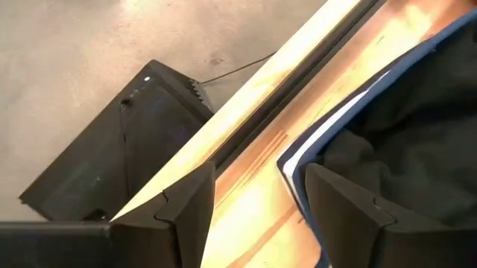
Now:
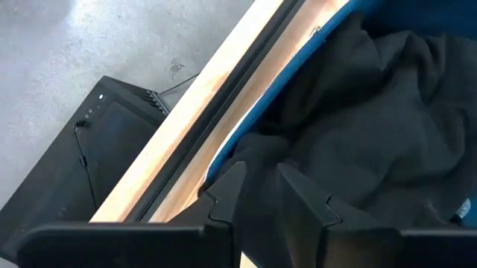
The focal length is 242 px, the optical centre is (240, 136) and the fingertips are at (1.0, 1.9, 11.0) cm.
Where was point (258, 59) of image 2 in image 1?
[325, 61]
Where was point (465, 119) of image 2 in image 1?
out of view
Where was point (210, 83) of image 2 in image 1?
[271, 78]
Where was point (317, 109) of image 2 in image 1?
[406, 120]
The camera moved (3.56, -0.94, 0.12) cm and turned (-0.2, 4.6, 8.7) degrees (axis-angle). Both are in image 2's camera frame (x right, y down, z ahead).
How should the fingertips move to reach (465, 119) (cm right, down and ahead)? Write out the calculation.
In image 1: out of view, so can't triangulate
Depth ≈ 17.1 cm
Right of the camera ≈ 16.1 cm
Down from the camera ≈ -1.2 cm
From the fingertips = (right, down, depth) - fingertips = (16.1, -1.2, 17.1) - (1.0, 1.9, 11.0) = (15.1, -3.1, 6.1) cm
Is that point where the fingertips would close? no
